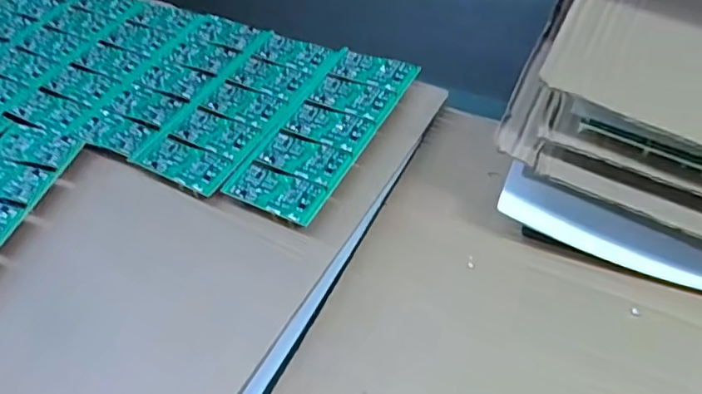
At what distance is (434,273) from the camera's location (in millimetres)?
403

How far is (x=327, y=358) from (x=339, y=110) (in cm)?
19.7

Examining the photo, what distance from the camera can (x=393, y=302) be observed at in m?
0.390

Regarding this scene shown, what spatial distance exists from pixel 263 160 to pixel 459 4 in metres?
0.333

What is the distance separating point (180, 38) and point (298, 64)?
0.126 metres

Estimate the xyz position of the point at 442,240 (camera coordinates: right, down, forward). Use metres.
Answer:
(0.066, 0.031, 0.423)

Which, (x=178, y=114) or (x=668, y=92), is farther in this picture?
(x=178, y=114)

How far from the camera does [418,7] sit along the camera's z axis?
0.652m

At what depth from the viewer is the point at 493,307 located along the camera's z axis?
381mm

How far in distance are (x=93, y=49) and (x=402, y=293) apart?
1.236 feet

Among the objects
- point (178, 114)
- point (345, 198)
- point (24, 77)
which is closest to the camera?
point (345, 198)

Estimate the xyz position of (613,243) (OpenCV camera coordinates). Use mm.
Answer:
(165, 30, 372)

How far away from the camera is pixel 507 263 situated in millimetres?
405

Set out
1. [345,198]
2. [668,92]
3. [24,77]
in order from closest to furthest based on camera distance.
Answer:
[668,92]
[345,198]
[24,77]

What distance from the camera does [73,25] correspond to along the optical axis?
22.88 inches

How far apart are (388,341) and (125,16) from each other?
0.425 meters

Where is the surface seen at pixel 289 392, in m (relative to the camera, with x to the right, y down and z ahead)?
(-0.037, 0.118, 0.356)

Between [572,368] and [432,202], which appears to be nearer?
[572,368]

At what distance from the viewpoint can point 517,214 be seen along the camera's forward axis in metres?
0.392

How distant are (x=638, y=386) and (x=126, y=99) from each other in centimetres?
43.5

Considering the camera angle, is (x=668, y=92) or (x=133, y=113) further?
(x=133, y=113)

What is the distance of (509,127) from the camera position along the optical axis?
385 mm

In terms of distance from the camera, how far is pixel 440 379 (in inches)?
13.86
